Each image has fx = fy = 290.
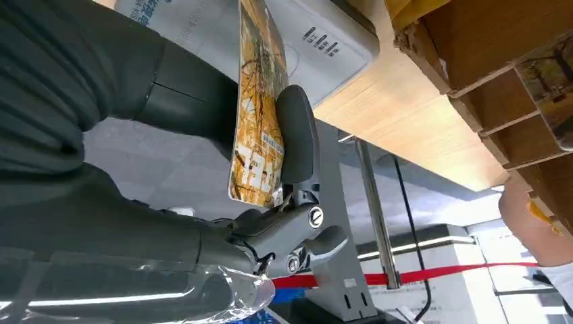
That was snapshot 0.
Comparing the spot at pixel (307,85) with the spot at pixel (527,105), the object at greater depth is the spot at pixel (307,85).
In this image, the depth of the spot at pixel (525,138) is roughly 13.3 cm.
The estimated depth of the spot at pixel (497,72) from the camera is 10.3 cm.
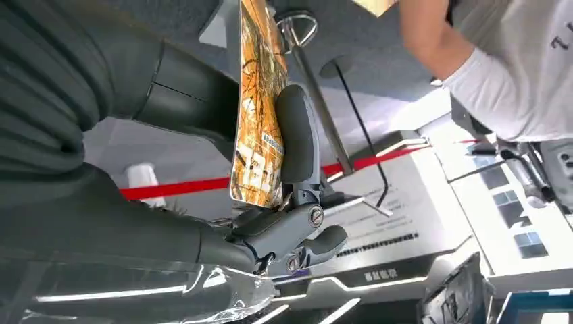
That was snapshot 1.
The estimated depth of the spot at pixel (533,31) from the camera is 60.1 cm.
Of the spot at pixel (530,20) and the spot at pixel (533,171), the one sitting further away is the spot at pixel (533,171).
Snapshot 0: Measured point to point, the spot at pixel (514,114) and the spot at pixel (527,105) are 0.5 cm apart.
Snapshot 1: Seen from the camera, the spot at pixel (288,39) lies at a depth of 170.1 cm.
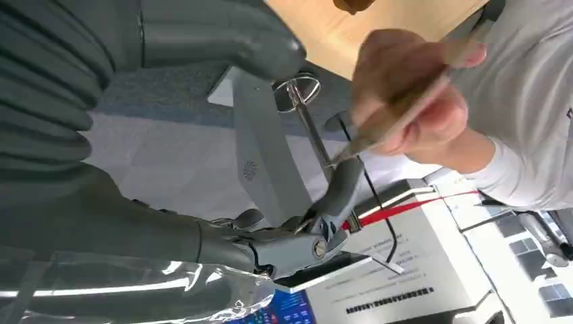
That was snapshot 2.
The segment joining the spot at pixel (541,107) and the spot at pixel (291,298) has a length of 718.0 cm.
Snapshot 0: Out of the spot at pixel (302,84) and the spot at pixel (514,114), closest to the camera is the spot at pixel (514,114).
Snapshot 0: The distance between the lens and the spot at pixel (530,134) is 13.2 cm.
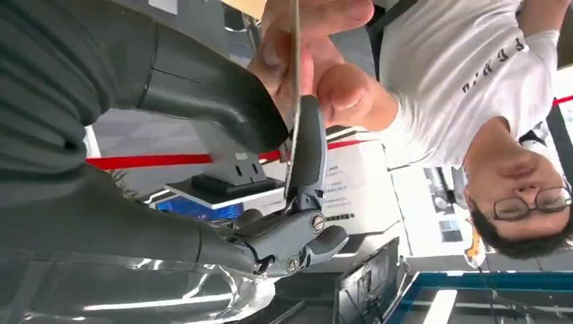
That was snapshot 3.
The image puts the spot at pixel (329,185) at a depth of 631.1 cm.
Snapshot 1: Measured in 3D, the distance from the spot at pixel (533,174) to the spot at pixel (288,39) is 160.6 cm.
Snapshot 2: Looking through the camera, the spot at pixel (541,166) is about 58.8 cm away.
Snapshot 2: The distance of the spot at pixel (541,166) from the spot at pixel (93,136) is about 184.0 cm.
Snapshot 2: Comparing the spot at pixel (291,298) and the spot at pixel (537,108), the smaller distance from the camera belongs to the spot at pixel (537,108).
